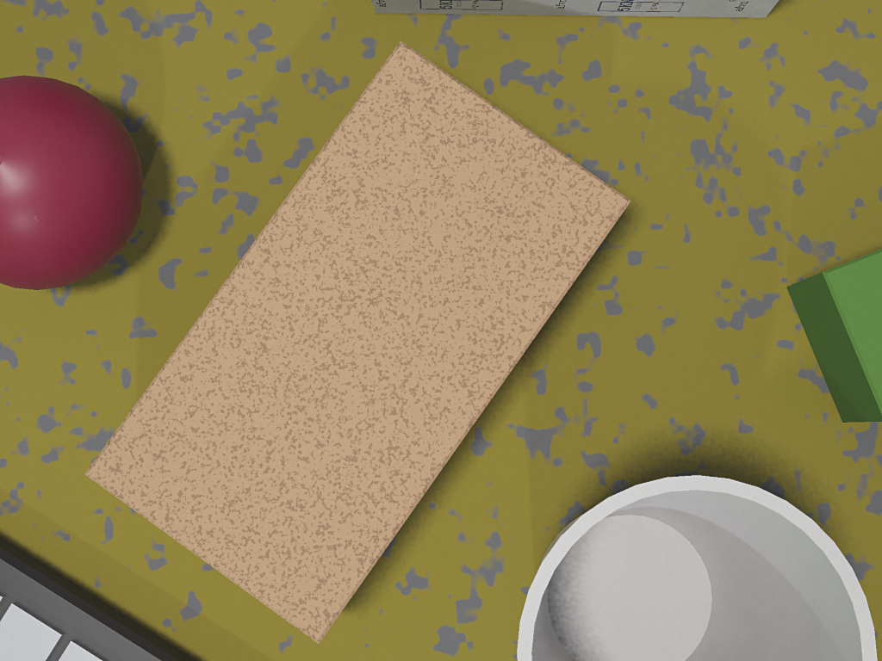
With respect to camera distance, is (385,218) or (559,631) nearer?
(385,218)

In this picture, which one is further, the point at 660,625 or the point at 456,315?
the point at 660,625

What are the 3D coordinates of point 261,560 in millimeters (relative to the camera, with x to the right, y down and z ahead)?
(-43, 56, 296)

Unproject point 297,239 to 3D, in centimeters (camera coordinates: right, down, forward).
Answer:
(-3.5, -2.2, 30.3)

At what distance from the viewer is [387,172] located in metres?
0.304

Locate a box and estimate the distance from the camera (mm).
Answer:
[357, 341], 301 mm

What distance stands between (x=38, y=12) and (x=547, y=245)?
0.565ft

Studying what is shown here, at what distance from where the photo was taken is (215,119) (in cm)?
35.9

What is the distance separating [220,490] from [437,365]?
0.061m

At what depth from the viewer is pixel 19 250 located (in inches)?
12.12

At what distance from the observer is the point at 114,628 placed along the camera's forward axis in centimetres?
33.3

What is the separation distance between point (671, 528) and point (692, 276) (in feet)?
0.237

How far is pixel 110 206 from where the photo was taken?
0.315 m

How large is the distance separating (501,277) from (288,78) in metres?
0.103

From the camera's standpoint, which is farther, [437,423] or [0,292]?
[0,292]

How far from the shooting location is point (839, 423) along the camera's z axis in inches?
13.84

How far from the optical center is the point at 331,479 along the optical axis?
29.8 centimetres

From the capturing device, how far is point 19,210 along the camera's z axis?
30.2cm
